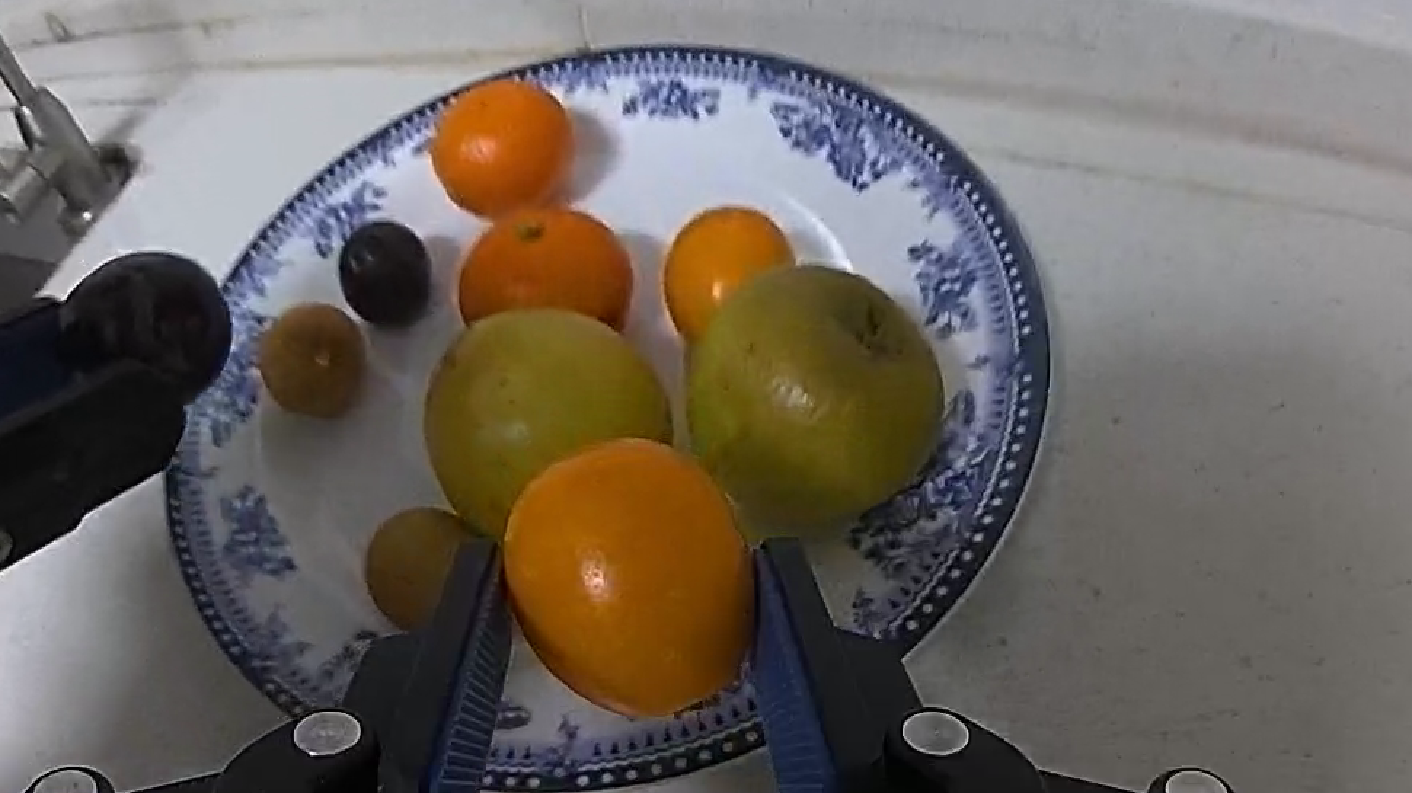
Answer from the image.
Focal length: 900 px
To reach the orange at pixel (626, 566), the plate at pixel (278, 501) would have to move horizontally in the image, toward the right.
toward the plate at pixel (278, 501), the camera-relative depth direction for the orange at pixel (626, 566): farther
